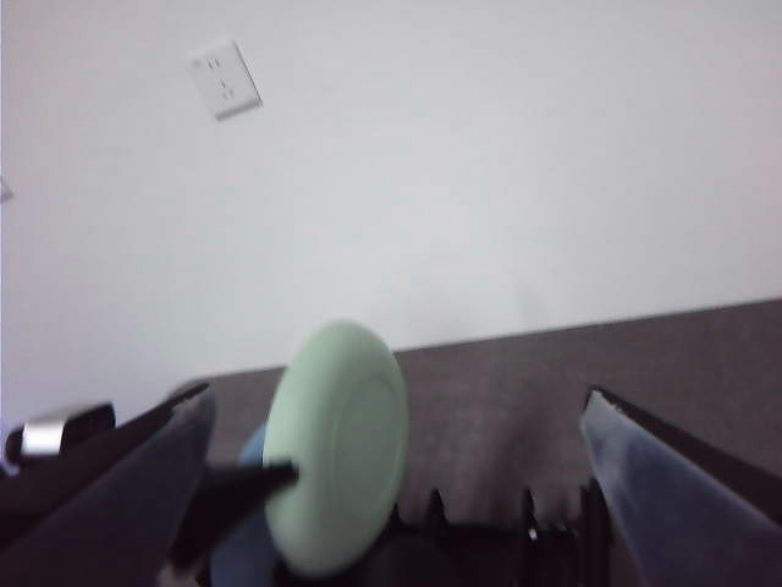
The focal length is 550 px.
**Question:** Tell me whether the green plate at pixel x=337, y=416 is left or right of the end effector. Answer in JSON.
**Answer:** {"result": "left"}

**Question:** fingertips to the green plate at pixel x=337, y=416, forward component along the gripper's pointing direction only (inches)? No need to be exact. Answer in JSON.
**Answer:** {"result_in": 8}

